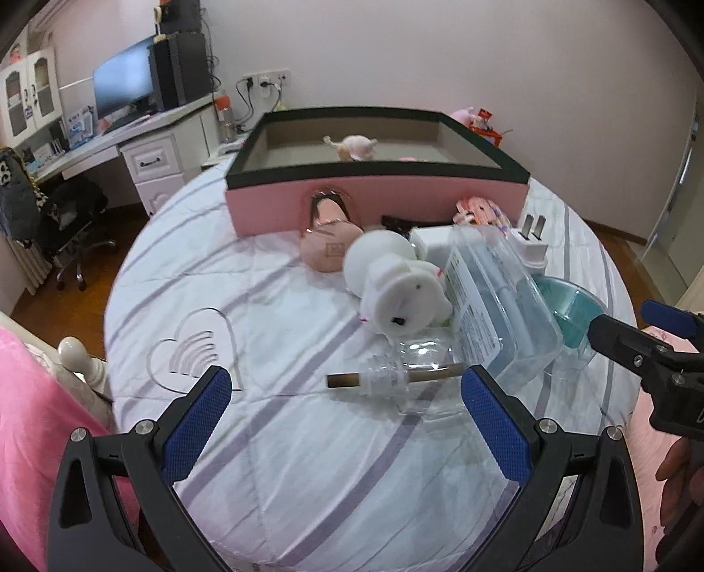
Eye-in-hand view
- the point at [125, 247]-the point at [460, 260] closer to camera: the point at [460, 260]
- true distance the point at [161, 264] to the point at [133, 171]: 1124 mm
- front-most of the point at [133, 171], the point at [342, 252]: the point at [342, 252]
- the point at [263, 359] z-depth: 145 mm
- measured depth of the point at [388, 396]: 132 mm
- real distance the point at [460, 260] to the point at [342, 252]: 80 mm
